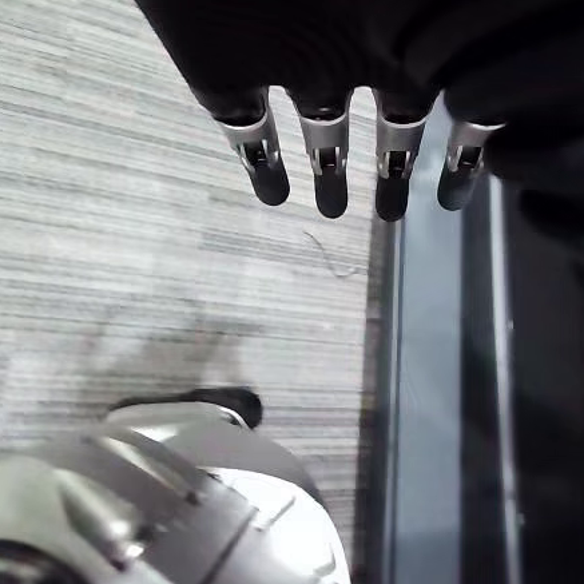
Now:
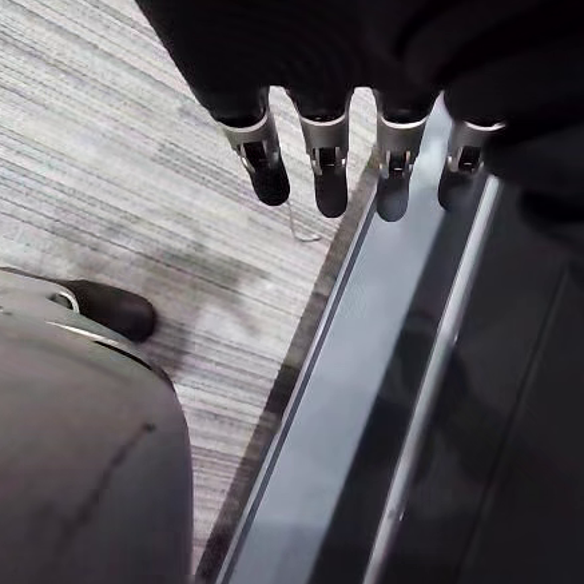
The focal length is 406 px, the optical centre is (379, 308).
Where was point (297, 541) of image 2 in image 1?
[436, 543]
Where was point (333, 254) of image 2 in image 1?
[373, 280]
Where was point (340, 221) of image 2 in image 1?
[369, 250]
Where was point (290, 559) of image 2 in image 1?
[437, 562]
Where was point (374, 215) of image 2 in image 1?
[407, 234]
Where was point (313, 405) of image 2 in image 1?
[411, 415]
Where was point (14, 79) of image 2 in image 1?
[65, 216]
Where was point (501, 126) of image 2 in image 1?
on the gripper
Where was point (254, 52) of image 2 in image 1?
on the gripper
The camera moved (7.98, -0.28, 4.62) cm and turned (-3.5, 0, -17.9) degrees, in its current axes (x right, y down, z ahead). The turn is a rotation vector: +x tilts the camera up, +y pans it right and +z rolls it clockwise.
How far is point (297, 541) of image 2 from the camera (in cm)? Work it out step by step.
Same point in image 1: (436, 543)
Lens distortion: small
Without the rotation = (436, 543) rotated by (3.5, 0, 17.9) degrees = (365, 517)
Parallax in x = 365 - 297 = 68 px
Pixels from centre = 365 - 379 = -14 px
Depth = (focal length × move right - pixels from centre × move ahead) / parallax = (406 × 7.98 - (-14) × 4.62) / 68 = (3239.88 - (-64.68)) / 68 = 3304.56 / 68 = 48.6 cm
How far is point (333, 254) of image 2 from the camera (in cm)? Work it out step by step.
Same point in image 1: (373, 280)
Lens distortion: small
Without the rotation = (373, 280) rotated by (3.5, 0, 17.9) degrees = (386, 255)
Parallax in x = 386 - 333 = 53 px
Pixels from centre = 386 - 379 = 7 px
Depth = (focal length × move right - pixels from centre × move ahead) / parallax = (406 × 7.98 - 7 × 4.62) / 53 = (3239.88 - 32.34) / 53 = 3207.54 / 53 = 60.5 cm
